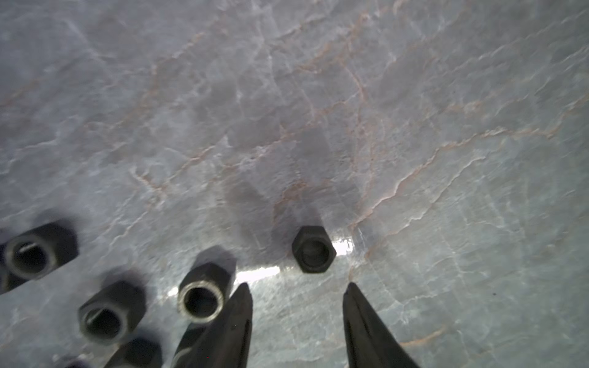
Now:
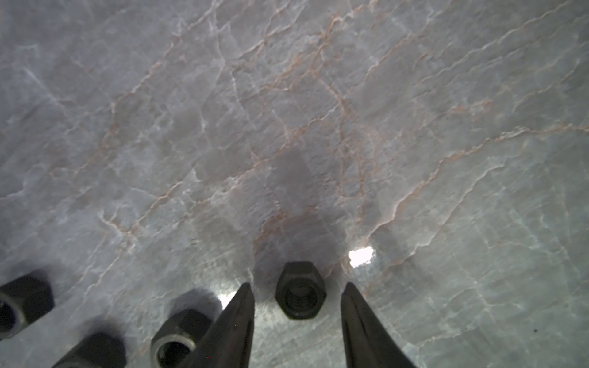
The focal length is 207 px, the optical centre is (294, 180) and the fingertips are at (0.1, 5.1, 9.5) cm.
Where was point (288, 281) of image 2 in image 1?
[306, 240]
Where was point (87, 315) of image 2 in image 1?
[111, 264]
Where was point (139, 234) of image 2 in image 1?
[169, 191]
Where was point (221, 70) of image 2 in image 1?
[260, 48]
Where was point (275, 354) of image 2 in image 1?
[283, 306]
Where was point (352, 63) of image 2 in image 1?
[374, 56]
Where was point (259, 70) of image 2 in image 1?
[294, 52]
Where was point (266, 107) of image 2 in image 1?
[296, 86]
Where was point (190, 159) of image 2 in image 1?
[223, 125]
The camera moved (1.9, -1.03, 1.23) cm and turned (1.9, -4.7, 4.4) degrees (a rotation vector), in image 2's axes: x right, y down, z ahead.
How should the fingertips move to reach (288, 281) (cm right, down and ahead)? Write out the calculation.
Match in image 1: (306, 240)
Lens distortion: small
Corrected for the turn = (306, 240) rotated by (-1.9, 4.7, -4.4) degrees = (328, 246)
Parallax in x = 328 - 288 = 40 px
Pixels from centre = 328 - 294 = 34 px
Depth = (focal length · move right - pixels from centre · move ahead) / parallax = (207 · 1.9 - 34 · 1.23) / 40 = (393.3 - 41.82) / 40 = 351.48 / 40 = 8.8 cm
Right of the camera ≈ -0.2 cm
Down from the camera ≈ 4.0 cm
Offset = (right, down, depth) - fingertips = (-0.2, 4.0, 8.8) - (0.1, 5.1, 9.5) = (-0.3, -1.1, -0.7) cm
Between the fingers? maybe
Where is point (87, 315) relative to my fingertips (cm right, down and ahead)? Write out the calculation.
Match in image 1: (111, 264)
Lens distortion: small
Corrected for the turn = (111, 264) rotated by (-1.9, 4.7, -4.4) degrees = (144, 279)
Parallax in x = 144 - 87 = 57 px
Pixels from centre = 144 - 294 = -150 px
Depth = (focal length · move right - pixels from centre · move ahead) / parallax = (207 · 1.9 - (-150) · 1.23) / 57 = (393.3 - (-184.5)) / 57 = 577.8 / 57 = 10.1 cm
Right of the camera ≈ -10.2 cm
Down from the camera ≈ 6.2 cm
Offset = (right, down, depth) - fingertips = (-10.2, 6.2, 10.1) - (0.1, 5.1, 9.5) = (-10.3, 1.1, 0.6) cm
Between the fingers? no
